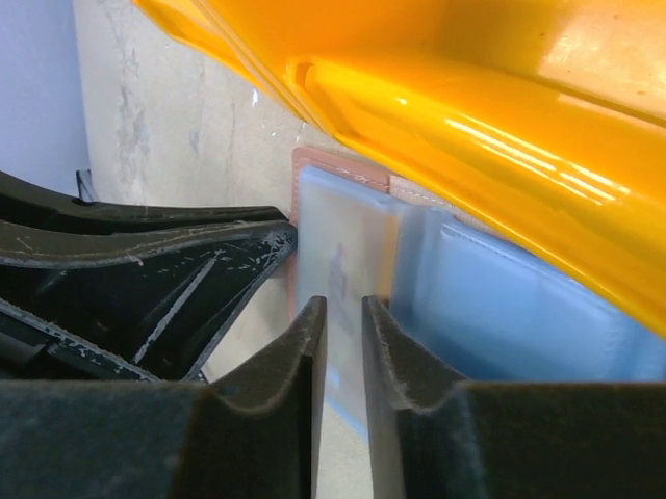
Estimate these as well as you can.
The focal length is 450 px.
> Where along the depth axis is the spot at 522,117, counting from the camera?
7.1cm
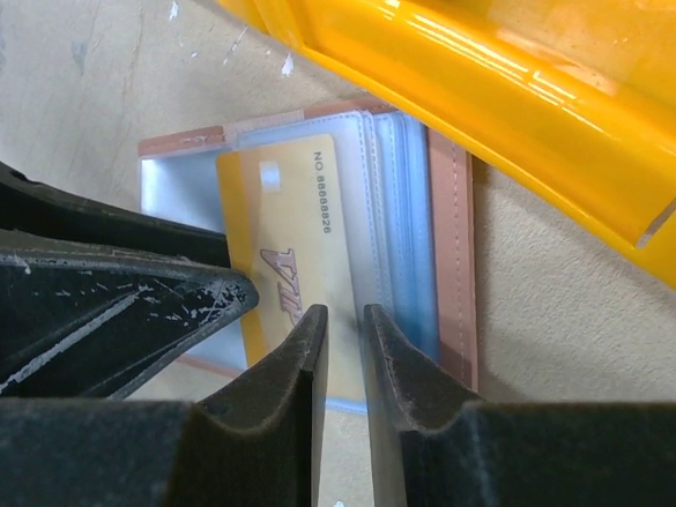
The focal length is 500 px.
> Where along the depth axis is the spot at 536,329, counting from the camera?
13.3cm
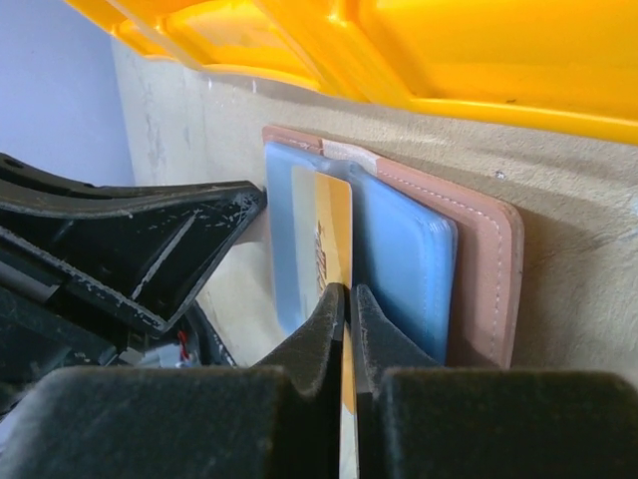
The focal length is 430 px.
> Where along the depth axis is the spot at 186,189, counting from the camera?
21.9cm
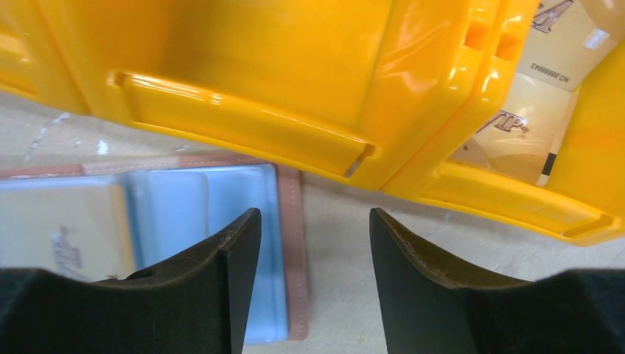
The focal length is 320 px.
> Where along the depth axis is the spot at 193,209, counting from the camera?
16.4cm
